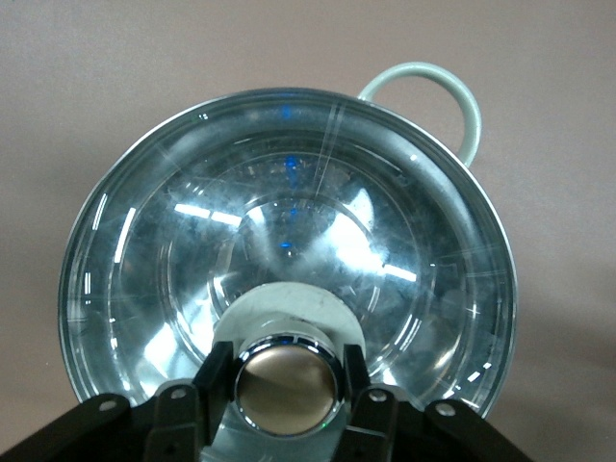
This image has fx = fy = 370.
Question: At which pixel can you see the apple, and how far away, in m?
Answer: I'd need a view that shows the apple, and this one doesn't.

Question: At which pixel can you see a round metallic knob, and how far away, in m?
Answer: (x=287, y=386), 0.140m

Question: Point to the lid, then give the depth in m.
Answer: (x=290, y=232), 0.268m

